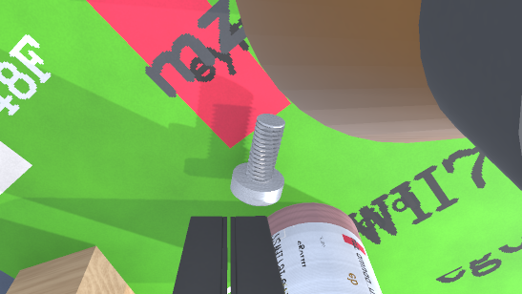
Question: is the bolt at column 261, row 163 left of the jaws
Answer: no

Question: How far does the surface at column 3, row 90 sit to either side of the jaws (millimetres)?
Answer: 91 mm to the left

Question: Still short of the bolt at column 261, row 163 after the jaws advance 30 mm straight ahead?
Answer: yes

